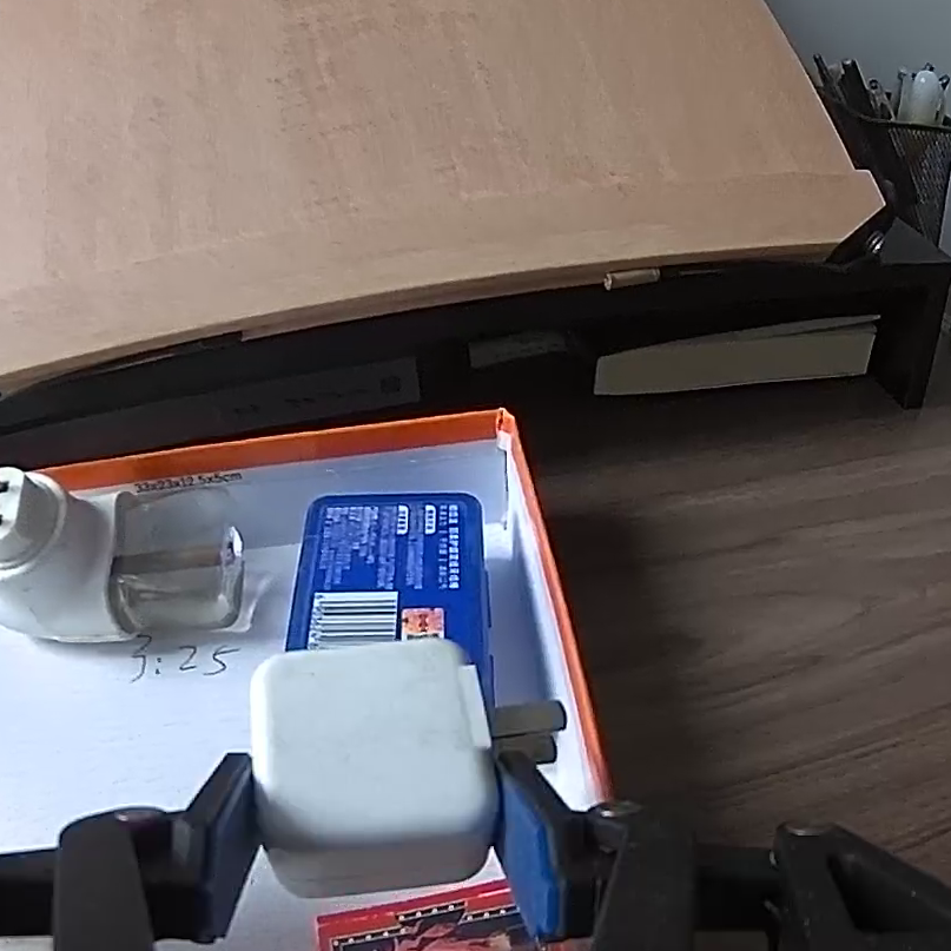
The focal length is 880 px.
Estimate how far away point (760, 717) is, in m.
0.249
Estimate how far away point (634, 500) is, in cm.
32.6
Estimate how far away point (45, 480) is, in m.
0.274
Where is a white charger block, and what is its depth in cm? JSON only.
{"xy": [374, 771], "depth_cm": 12.8}
